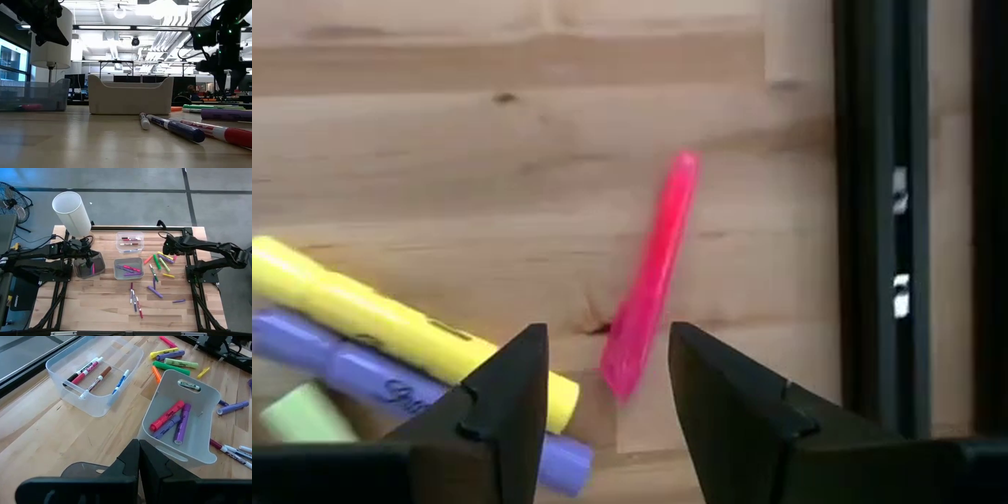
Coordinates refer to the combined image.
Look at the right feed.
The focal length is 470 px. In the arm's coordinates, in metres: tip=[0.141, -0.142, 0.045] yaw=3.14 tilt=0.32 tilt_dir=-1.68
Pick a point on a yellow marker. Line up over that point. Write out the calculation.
Yellow marker: at (387, 326)
Spot straight below the gripper: (592, 302)
Error right in the picture ≈ -0.068 m
Error up in the picture ≈ -0.005 m
Picture right, in the arm's axes = (cos(yaw), sin(yaw)) = (cos(3.14), sin(3.14)) = (-1.000, 0.002)
Picture up, in the arm's axes = (-sin(yaw), cos(yaw)) = (-0.002, -1.000)
Move = error right × picture right + error up × picture up = -0.068 × (-1.000, 0.002) + (-0.005) × (-0.002, -1.000) = (0.068, 0.005) m
New position = tip + move = (0.141, -0.142) + (0.068, 0.005) = (0.209, -0.137) m
Length of the move = √(0.068² + 0.005²) = 0.068 m
Lined up already (within 0.02 m)? 0.068 ≥ 0.02, so no
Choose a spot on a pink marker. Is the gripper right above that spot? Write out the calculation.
Pink marker: at (646, 284)
Spot straight below the gripper: (592, 302)
Error right in the picture ≈ 0.020 m
Error up in the picture ≈ 0.007 m
Picture right, in the arm's axes = (cos(yaw), sin(yaw)) = (cos(3.14), sin(3.14)) = (-1.000, 0.002)
Picture up, in the arm's axes = (-sin(yaw), cos(yaw)) = (-0.002, -1.000)
Move = error right × picture right + error up × picture up = 0.020 × (-1.000, 0.002) + 0.007 × (-0.002, -1.000) = (-0.020, -0.007) m
New position = tip + move = (0.141, -0.142) + (-0.020, -0.007) = (0.121, -0.149) m
Length of the move = √((-0.020)² + (-0.007)²) = 0.021 m
Lined up (within 0.02 m)? 0.021 ≥ 0.02, so no
